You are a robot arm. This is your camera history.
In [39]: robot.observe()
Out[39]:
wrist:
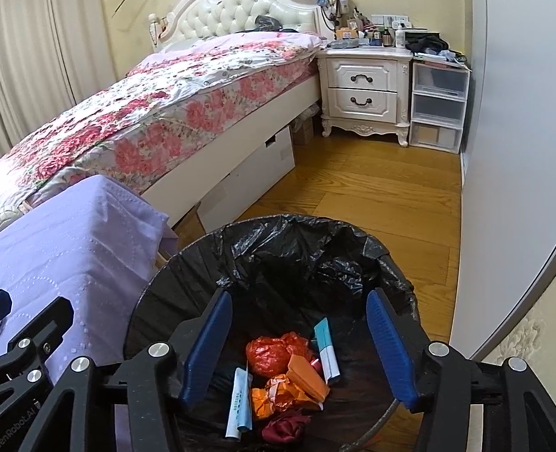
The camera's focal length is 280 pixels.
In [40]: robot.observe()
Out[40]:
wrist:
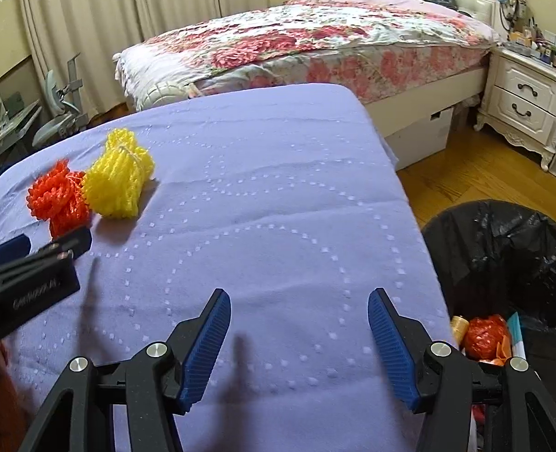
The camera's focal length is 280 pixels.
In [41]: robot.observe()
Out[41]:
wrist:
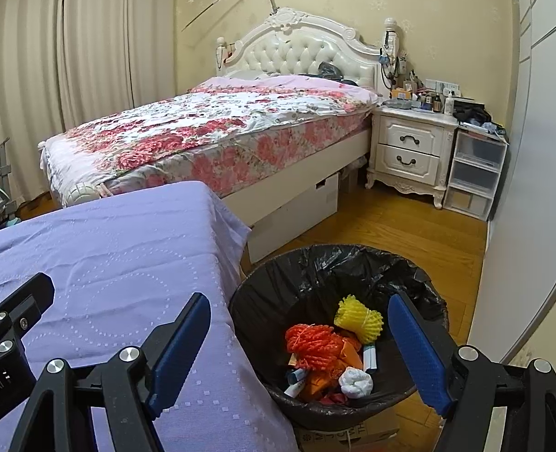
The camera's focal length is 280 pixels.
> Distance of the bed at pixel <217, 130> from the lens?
88.2 centimeters
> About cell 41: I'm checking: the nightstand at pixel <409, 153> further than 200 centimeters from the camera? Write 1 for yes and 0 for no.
0
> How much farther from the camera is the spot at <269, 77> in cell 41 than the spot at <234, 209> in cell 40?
185.7 centimeters
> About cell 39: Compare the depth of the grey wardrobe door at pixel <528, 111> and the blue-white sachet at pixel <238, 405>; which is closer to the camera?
The blue-white sachet
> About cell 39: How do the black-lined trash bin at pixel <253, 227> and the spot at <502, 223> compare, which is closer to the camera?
The black-lined trash bin at pixel <253, 227>
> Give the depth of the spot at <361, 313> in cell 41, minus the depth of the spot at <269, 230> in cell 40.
21.5 centimeters
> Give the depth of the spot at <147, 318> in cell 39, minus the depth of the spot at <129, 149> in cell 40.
6.1 centimeters
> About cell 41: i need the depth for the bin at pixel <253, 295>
37.3 centimeters
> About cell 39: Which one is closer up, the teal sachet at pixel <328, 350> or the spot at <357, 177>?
The teal sachet at pixel <328, 350>
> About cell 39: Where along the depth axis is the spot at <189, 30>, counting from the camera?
196.8 centimeters
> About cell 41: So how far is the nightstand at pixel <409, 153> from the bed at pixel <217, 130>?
118.8 centimeters
